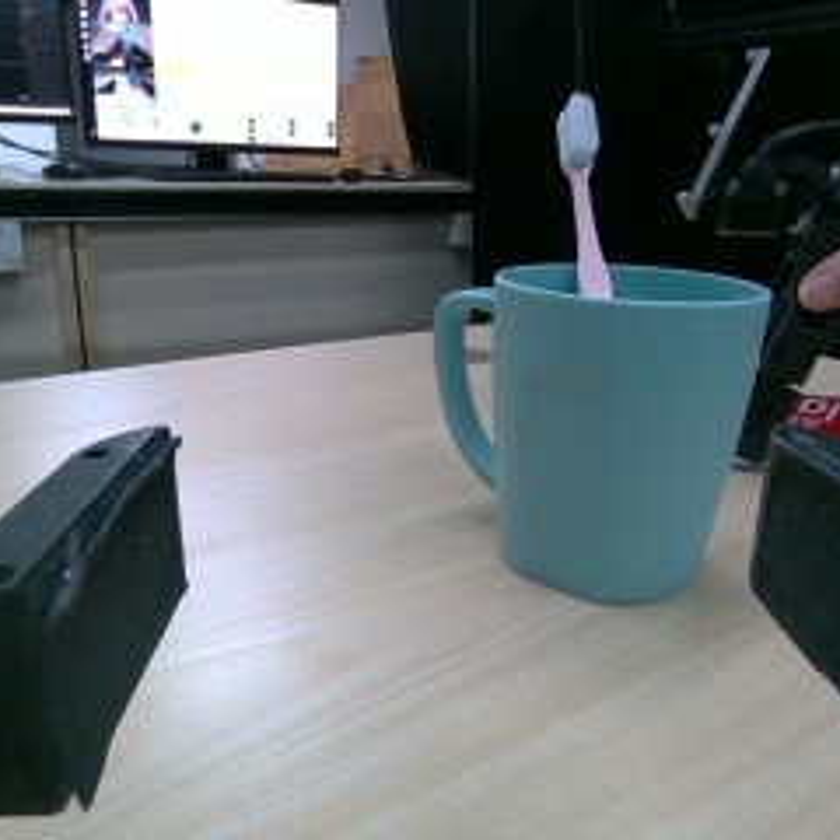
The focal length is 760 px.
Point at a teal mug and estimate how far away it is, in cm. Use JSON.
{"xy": [603, 435], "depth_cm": 22.6}
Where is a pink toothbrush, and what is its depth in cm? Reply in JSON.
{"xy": [586, 194], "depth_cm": 29.3}
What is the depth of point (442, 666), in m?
0.217
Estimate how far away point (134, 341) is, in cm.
151.3
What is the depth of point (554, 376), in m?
0.227
